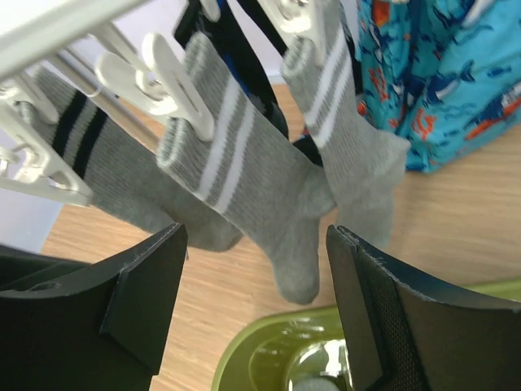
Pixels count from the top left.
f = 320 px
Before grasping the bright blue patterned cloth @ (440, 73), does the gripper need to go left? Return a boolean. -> False
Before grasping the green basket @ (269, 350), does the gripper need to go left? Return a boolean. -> False
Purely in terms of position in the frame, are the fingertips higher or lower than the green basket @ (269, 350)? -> Higher
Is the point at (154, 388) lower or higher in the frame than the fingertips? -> Lower
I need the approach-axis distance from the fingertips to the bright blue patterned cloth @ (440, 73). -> 188 millimetres
